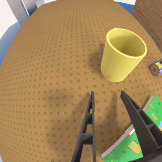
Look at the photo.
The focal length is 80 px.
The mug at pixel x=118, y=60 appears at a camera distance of 102 mm.
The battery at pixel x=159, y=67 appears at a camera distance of 133 mm.
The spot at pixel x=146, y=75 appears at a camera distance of 163 mm.
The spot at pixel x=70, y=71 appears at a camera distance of 190 mm.
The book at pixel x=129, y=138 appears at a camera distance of 105 mm.
